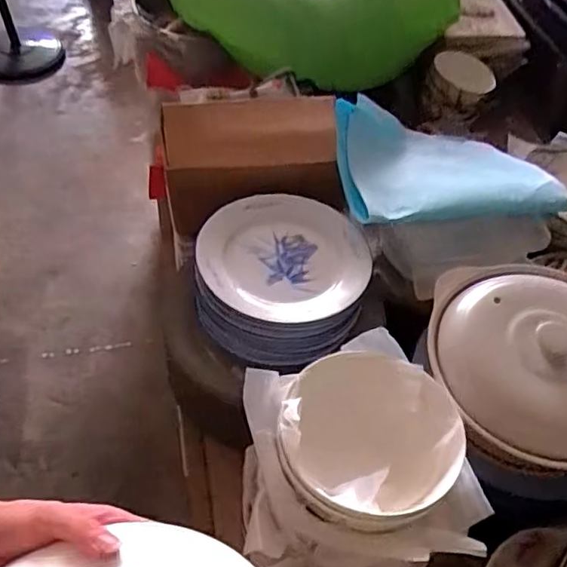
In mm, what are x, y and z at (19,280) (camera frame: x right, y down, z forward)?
(-882, -4, 1924)

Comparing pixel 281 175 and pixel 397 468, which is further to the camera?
pixel 281 175

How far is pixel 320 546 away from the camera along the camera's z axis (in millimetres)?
460

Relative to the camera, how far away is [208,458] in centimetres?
74.6

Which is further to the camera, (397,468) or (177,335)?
(177,335)

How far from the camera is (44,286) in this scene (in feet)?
6.32

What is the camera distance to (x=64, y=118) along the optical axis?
2.49 m

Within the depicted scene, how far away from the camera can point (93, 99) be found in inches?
99.10

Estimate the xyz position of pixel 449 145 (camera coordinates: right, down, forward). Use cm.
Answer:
(24.3, -20.0, 84.2)

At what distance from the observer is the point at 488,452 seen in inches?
23.02

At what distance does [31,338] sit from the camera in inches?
70.06

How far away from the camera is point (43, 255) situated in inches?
78.90

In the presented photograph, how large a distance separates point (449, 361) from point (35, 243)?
5.849ft

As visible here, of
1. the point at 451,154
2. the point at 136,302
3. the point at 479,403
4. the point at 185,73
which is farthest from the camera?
the point at 136,302

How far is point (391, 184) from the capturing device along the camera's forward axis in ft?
2.42

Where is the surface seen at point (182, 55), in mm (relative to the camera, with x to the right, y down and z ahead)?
(-175, -394, 1018)

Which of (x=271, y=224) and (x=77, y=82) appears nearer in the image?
(x=271, y=224)

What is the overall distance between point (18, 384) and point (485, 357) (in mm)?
1581

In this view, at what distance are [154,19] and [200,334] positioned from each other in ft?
2.32

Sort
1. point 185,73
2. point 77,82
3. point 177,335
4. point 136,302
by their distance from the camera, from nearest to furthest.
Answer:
point 177,335, point 185,73, point 136,302, point 77,82

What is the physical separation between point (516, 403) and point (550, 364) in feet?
0.17

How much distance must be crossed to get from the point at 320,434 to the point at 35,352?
4.951ft

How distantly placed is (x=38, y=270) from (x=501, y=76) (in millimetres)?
1543
